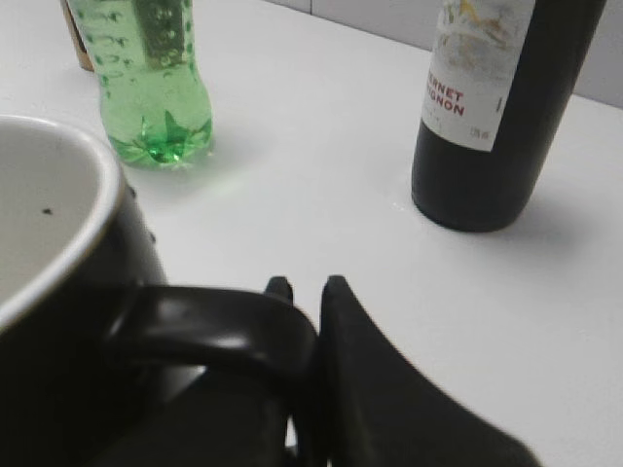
Prompt: The point at [304, 247] or the point at [558, 443], which one's closer? Reply in plain English.
Response: The point at [558, 443] is in front.

Prompt: is the point at [522, 198] closer than 90 mm to the camera
(Y/N)
Response: N.

Prompt: In this image, which is closer: the point at [491, 239] or the point at [564, 336]? Reply in plain English.
Response: The point at [564, 336] is the nearer one.

Prompt: Which is nearer to us in this shot, the point at [206, 266] or the point at [475, 377]? Reply in plain English.
Response: It's the point at [475, 377].

